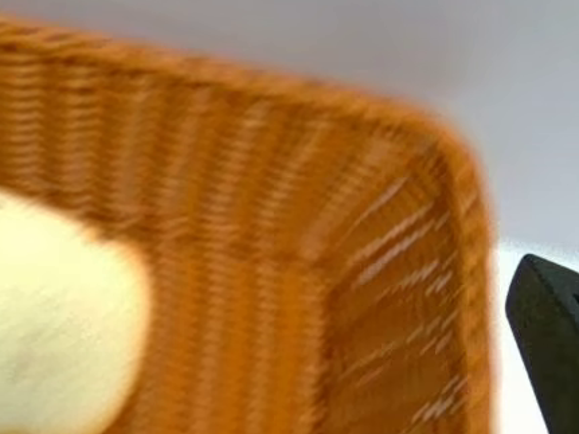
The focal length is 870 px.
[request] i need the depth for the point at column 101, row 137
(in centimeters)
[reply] It's 36.5 cm away.
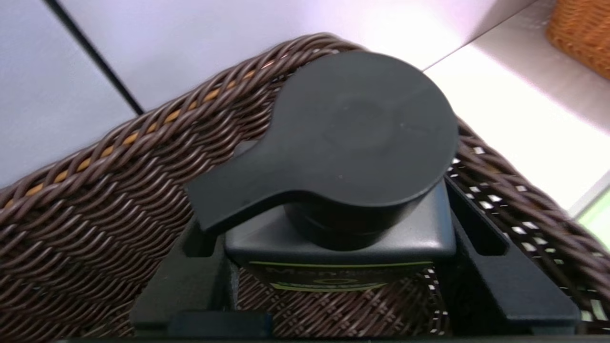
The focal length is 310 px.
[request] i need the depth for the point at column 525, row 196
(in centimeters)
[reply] It's 12.2 cm away.
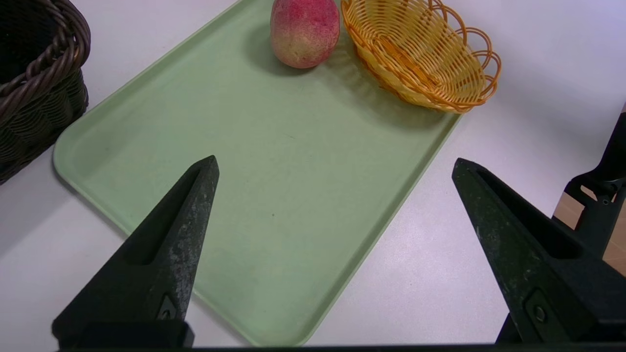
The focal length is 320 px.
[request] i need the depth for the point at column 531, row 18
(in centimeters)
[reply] It's 43.0 cm away.
